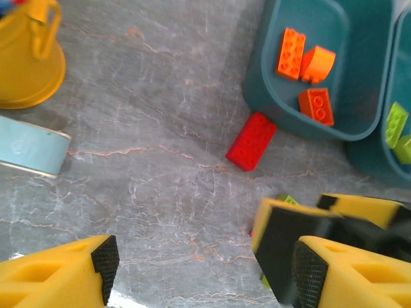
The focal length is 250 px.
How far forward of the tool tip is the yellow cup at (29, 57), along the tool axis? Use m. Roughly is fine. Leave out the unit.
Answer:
0.12
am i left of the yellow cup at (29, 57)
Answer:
No
